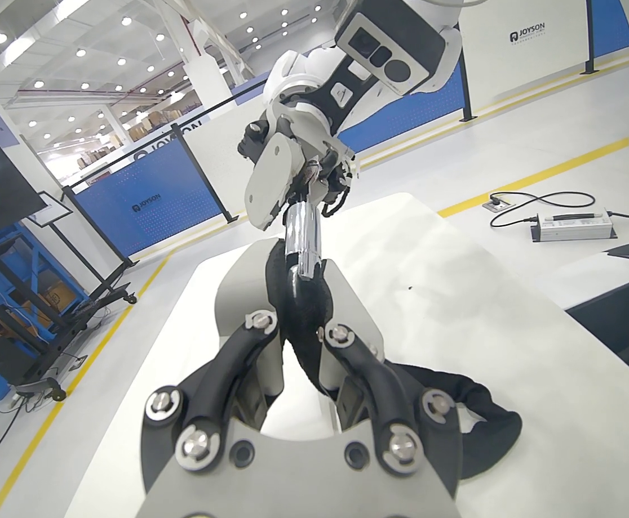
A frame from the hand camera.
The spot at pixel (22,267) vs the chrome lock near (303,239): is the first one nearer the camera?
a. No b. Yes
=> a
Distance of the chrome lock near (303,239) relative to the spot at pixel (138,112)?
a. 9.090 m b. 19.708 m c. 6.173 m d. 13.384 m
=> c
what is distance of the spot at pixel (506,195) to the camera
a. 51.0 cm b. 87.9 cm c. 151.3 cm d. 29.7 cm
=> c
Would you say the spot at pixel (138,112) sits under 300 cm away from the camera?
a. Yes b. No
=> b
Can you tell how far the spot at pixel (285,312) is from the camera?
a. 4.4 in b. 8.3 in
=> a
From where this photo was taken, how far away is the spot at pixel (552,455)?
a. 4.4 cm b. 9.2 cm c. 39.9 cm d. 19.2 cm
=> d
